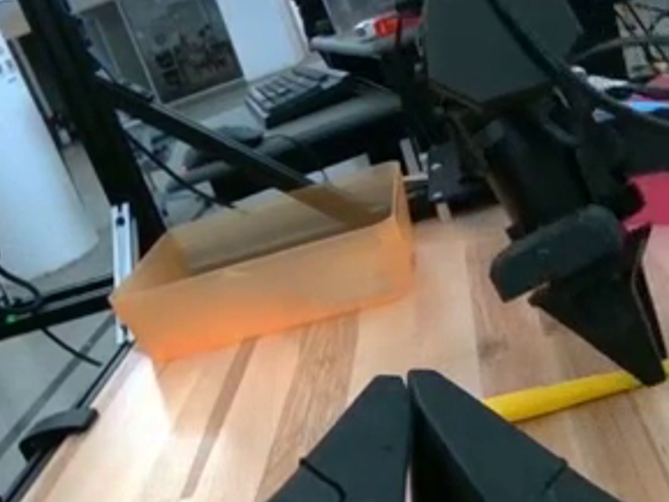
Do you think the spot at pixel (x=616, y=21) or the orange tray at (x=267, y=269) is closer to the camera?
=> orange tray at (x=267, y=269)
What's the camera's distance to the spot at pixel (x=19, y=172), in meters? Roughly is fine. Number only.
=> 4.62
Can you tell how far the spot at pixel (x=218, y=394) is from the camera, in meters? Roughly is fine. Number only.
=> 0.56
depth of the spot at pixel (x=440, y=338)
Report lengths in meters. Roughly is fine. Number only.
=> 0.53
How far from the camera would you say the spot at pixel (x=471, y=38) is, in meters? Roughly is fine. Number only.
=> 0.32
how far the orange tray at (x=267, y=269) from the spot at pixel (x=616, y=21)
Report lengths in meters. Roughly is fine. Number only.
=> 0.82
